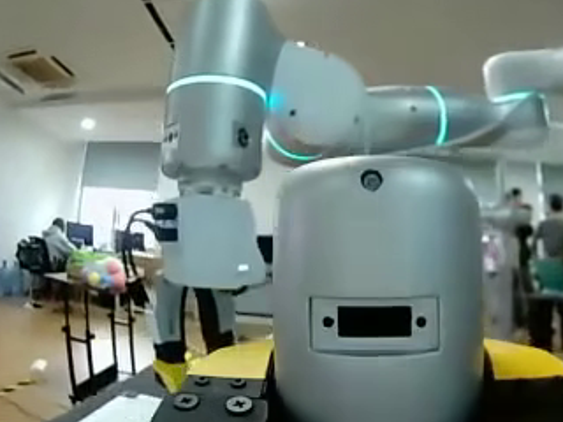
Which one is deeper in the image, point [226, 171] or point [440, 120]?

point [440, 120]

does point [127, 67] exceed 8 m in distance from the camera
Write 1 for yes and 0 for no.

0

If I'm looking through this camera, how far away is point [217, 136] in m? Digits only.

0.30

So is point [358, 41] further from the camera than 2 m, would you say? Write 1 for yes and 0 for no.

1

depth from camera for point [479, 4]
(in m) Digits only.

2.01

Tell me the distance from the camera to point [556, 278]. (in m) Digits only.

1.82

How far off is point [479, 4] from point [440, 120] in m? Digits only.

2.33

